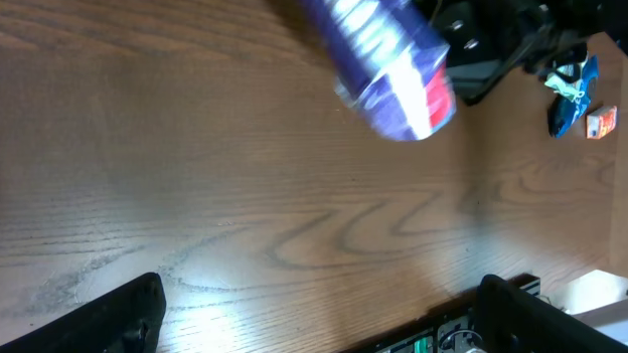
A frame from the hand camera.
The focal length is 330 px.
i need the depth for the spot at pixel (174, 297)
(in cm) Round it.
Close to 34 cm.
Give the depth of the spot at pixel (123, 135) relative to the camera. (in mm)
About 307 mm.
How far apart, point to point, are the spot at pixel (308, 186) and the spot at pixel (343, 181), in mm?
Roughly 51 mm.
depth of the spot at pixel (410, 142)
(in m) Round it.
The spot at pixel (410, 142) sits about 0.47 m away.
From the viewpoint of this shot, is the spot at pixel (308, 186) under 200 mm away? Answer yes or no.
no
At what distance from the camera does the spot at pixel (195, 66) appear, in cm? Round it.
It's roughly 33 cm from the lens.
